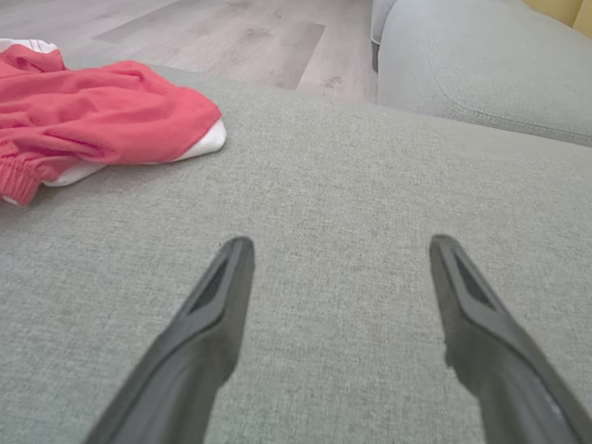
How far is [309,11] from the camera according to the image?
8.187ft

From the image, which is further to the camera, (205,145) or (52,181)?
(205,145)

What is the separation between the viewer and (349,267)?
0.723 ft

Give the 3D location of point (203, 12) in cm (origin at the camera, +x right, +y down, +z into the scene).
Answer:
(-42.6, -97.3, 211.2)

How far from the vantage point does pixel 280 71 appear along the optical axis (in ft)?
5.293

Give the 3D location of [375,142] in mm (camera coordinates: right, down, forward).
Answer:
(61, -61, 341)

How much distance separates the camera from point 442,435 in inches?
6.32

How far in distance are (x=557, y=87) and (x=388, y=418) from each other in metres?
0.645

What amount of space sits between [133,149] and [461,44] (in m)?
0.711

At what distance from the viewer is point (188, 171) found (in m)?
0.273

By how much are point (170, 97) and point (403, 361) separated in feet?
0.769

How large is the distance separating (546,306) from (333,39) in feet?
6.873

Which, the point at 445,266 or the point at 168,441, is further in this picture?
the point at 445,266

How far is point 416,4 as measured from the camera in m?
1.200

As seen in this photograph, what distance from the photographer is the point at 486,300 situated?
0.082 meters

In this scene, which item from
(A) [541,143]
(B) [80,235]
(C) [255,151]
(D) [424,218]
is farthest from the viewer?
(A) [541,143]

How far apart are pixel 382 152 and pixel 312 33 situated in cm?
198.8

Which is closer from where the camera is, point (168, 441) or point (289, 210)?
point (168, 441)

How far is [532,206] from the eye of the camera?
0.926ft

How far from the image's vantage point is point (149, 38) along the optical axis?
1.701m

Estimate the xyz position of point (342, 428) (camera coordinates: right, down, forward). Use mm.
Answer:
(17, 74, 161)

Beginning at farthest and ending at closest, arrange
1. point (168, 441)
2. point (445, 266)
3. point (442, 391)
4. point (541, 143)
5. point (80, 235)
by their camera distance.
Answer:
1. point (541, 143)
2. point (80, 235)
3. point (442, 391)
4. point (445, 266)
5. point (168, 441)

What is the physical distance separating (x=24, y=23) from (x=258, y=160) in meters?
1.753
